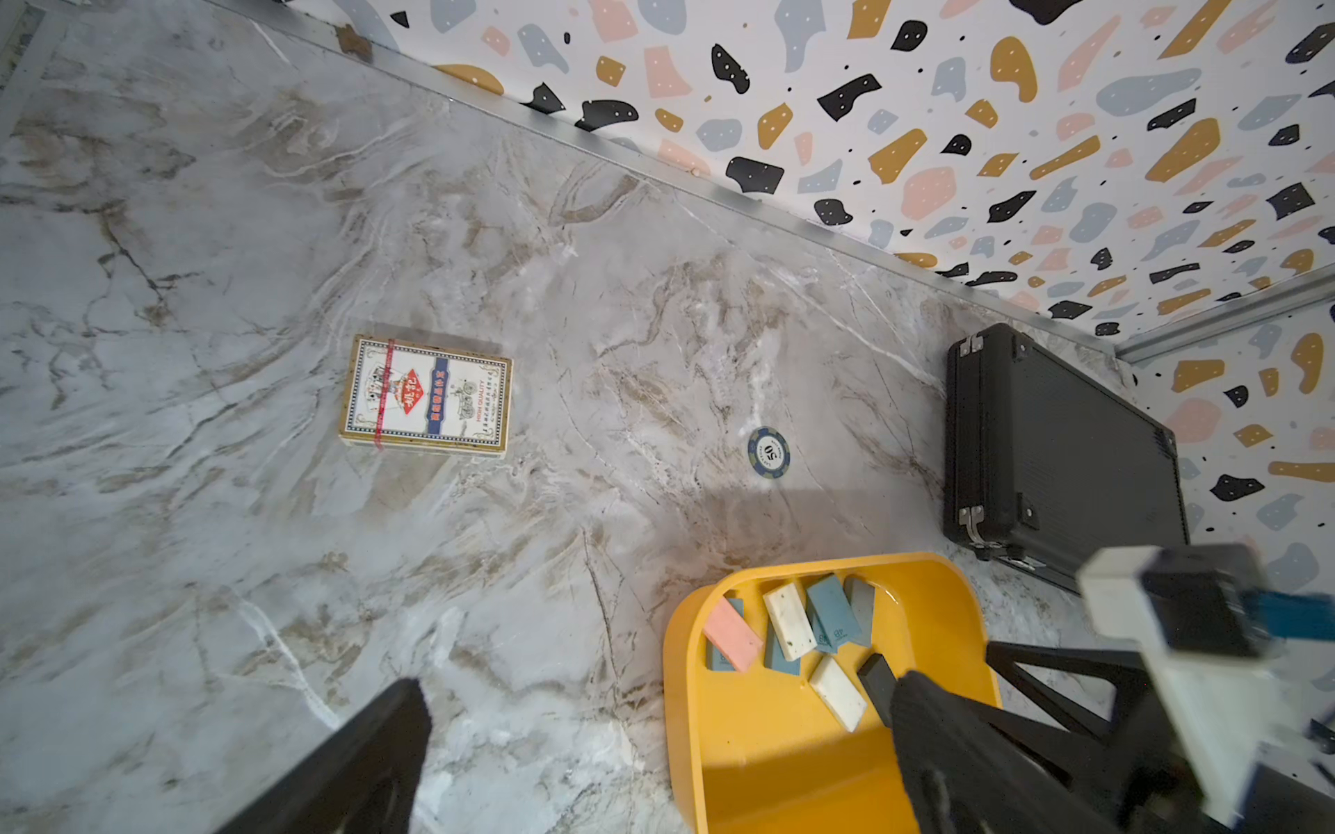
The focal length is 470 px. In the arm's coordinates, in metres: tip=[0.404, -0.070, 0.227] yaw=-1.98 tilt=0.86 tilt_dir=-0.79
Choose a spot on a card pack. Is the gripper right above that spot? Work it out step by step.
Card pack: at (427, 396)
Spot straight below the gripper: (518, 631)
Error right in the picture: about -0.065 m
Error up in the picture: about 0.125 m
Picture right, in the arm's axes = (cos(yaw), sin(yaw)) = (cos(-1.98), sin(-1.98)) = (-0.398, -0.917)
Picture up, in the arm's axes = (-sin(yaw), cos(yaw)) = (0.917, -0.398)
Move = error right * picture right + error up * picture up = -0.065 * (-0.398, -0.917) + 0.125 * (0.917, -0.398) = (0.140, 0.010) m
New position = tip + move = (0.404, -0.070) + (0.140, 0.010) = (0.544, -0.060) m
Length of the move = sqrt(0.140^2 + 0.010^2) = 0.140 m
Lined up (within 0.02 m)? 0.140 >= 0.02, so no
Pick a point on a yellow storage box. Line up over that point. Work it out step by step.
Yellow storage box: at (676, 685)
Spot straight below the gripper: (518, 631)
Error right in the picture: about 0.085 m
Error up in the picture: about -0.027 m
Picture right, in the arm's axes = (cos(yaw), sin(yaw)) = (cos(-1.98), sin(-1.98)) = (-0.398, -0.917)
Picture up, in the arm's axes = (-sin(yaw), cos(yaw)) = (0.917, -0.398)
Move = error right * picture right + error up * picture up = 0.085 * (-0.398, -0.917) + (-0.027) * (0.917, -0.398) = (-0.059, -0.067) m
New position = tip + move = (0.404, -0.070) + (-0.059, -0.067) = (0.345, -0.137) m
Length of the move = sqrt((-0.059)^2 + (-0.067)^2) = 0.089 m
Already lined up (within 0.02 m)? 0.089 >= 0.02, so no
